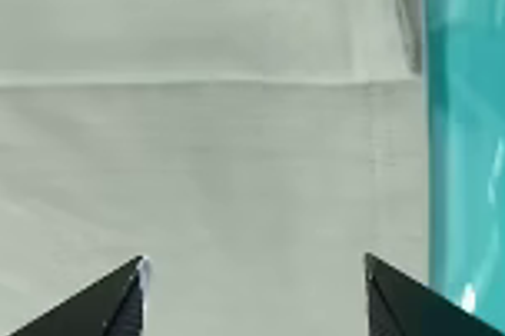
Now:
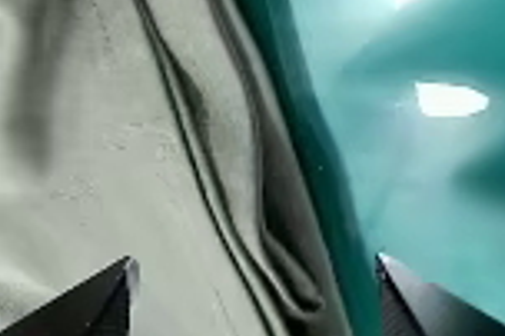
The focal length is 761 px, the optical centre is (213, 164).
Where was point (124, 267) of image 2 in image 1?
on the gripper
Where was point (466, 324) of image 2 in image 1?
on the gripper
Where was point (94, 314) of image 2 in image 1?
on the gripper
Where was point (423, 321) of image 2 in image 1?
on the gripper
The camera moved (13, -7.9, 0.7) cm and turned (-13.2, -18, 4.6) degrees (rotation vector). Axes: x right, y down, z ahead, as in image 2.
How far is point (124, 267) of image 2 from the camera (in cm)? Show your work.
In image 1: it moves with the camera, so can't triangulate
Depth by eye ≈ 16.0 cm
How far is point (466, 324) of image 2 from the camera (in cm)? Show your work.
In image 1: it moves with the camera, so can't triangulate
Depth by eye ≈ 12.6 cm
